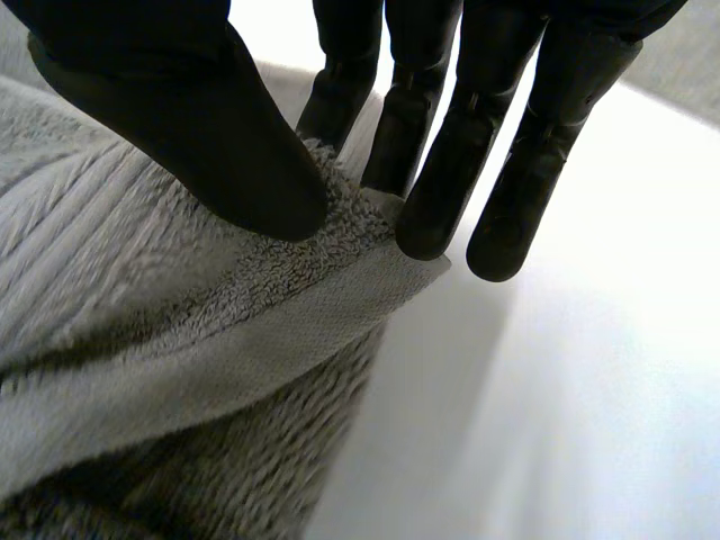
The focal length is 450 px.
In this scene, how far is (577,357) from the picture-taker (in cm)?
18.2

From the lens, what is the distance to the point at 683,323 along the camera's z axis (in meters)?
0.21

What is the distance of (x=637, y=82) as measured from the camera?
50.1cm

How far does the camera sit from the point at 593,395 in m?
0.17

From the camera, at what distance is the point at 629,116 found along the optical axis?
0.42 m

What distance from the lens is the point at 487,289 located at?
0.19 meters

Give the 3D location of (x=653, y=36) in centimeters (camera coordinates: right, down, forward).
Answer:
(31.9, -24.7, 47.2)

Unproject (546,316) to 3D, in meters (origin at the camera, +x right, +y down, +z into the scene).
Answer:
(0.082, 0.022, 0.191)

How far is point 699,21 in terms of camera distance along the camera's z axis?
44.8 cm

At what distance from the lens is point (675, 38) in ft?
1.52

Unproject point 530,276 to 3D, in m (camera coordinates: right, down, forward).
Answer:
(0.081, 0.005, 0.205)

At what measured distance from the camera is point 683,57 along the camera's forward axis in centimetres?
46.9
